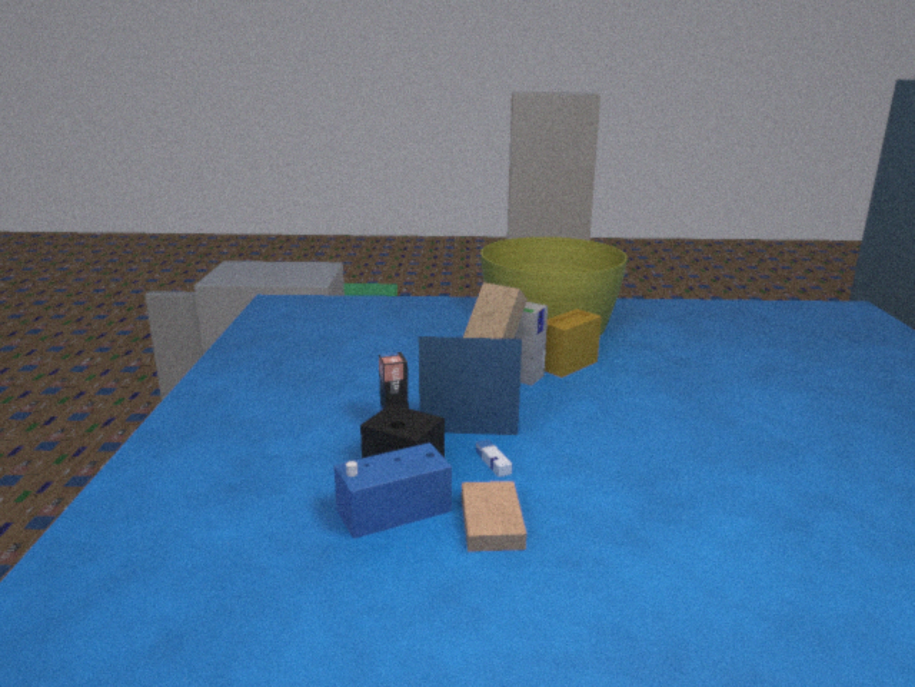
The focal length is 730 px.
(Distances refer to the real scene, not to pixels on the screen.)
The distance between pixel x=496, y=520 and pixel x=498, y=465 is 0.097 m.
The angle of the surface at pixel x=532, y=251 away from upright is 7°.
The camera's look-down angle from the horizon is 22°.
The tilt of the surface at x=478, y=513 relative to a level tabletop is 0°.
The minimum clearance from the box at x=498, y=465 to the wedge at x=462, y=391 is 0.033 m.
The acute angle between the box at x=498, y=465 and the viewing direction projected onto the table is 24°.
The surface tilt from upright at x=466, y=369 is 0°.
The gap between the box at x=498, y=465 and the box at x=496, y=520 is 0.034 m.
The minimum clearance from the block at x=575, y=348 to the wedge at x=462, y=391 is 0.145 m.
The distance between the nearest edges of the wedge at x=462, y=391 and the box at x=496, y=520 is 0.119 m.
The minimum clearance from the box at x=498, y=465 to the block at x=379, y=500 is 0.066 m.
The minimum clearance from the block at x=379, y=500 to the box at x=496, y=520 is 0.010 m.
